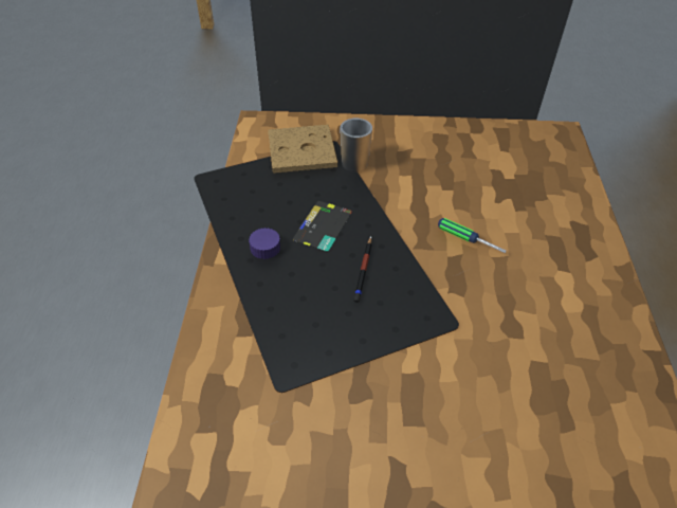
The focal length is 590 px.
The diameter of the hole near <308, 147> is 2.4cm.
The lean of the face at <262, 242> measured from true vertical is 90°.
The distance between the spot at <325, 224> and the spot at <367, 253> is 8.3cm.
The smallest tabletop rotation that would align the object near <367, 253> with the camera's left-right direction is 79°.
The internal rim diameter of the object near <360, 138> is 4.1cm.
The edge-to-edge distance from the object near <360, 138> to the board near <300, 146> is 0.7cm.
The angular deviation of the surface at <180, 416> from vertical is 90°.
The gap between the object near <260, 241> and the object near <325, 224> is 1.9cm.
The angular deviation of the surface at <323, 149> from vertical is 90°.
